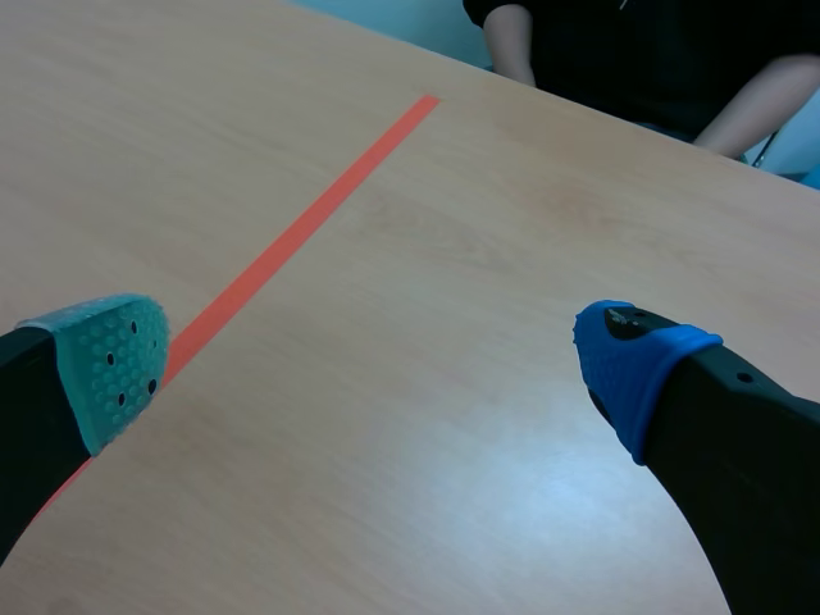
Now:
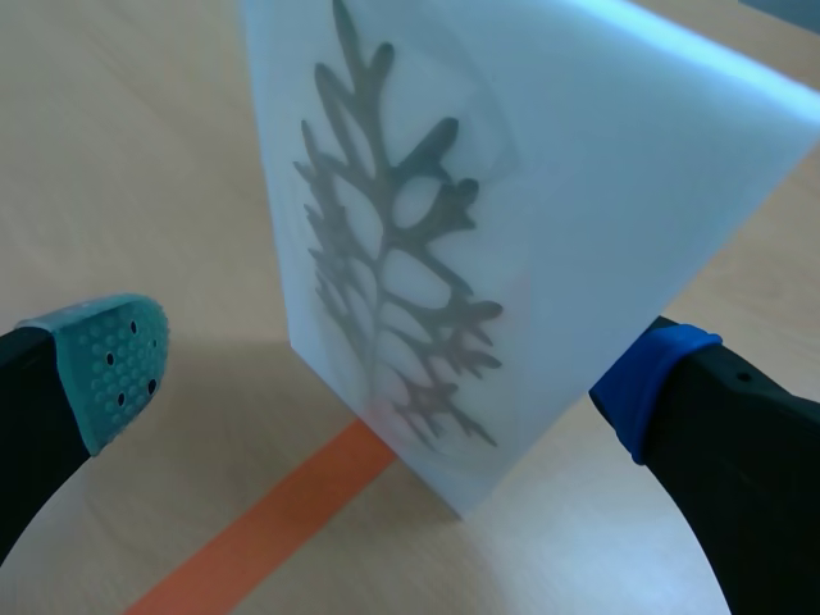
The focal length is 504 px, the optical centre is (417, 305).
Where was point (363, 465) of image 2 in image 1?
[188, 350]
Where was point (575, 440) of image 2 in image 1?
[302, 315]
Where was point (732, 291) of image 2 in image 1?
[394, 225]
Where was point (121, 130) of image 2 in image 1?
out of view
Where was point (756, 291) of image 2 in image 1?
[408, 222]
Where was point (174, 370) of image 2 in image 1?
hidden
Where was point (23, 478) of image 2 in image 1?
on the gripper
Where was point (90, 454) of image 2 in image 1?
on the gripper
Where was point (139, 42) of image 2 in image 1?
out of view
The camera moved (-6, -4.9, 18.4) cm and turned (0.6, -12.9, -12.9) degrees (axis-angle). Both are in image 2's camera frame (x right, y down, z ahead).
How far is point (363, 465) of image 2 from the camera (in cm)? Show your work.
In image 1: (188, 350)
Lens distortion: small
With the camera's turn undone = (188, 350) rotated by (-0.6, 12.9, 12.9) degrees = (309, 315)
Parallax in y = 315 − 465 = -150 px
Pixels from centre = 315 − 305 = 10 px
Depth = (focal length × move down − pixels from centre × move ahead) / parallax = (504 × (-4.9) − 10 × 18.4) / (-150) = (-2469.6 − 184) / (-150) = -2653.6 / (-150) = 17.7 cm
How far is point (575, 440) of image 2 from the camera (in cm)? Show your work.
In image 1: (302, 315)
Lens distortion: small
With the camera's turn undone = (302, 315) rotated by (-0.6, 12.9, 12.9) degrees = (417, 307)
Parallax in x = 417 − 575 = -158 px
Pixels from centre = 417 − 417 = 0 px
Depth = (focal length × move right − pixels from centre × move ahead) / parallax = (504 × (-6) − 0 × 18.4) / (-158) = (-3024 − 0) / (-158) = -3024 / (-158) = 19.1 cm
